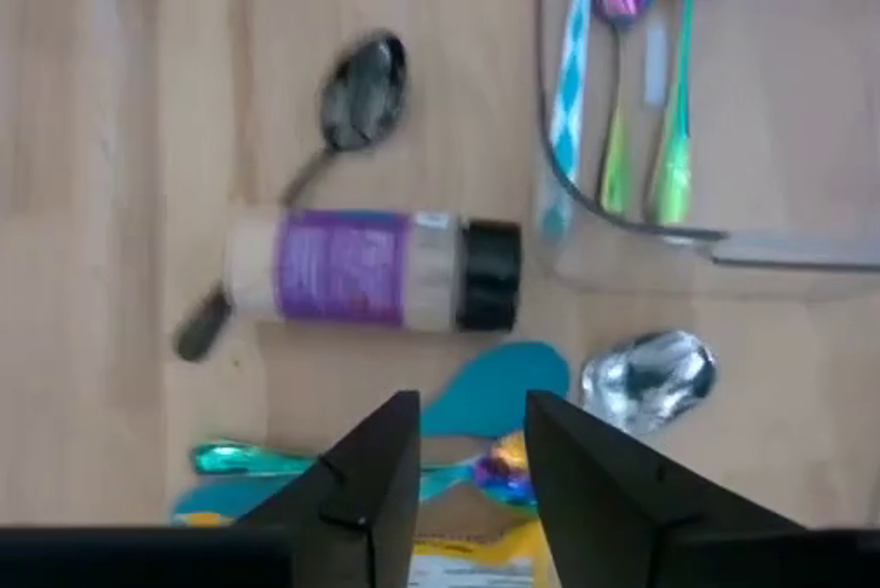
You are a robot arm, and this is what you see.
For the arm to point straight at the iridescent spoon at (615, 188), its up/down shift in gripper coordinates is 2.2 centimetres up.
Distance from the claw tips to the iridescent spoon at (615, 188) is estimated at 17.4 centimetres.
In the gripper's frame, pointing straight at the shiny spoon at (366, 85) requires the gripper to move up.
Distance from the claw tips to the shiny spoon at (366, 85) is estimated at 18.7 centimetres.
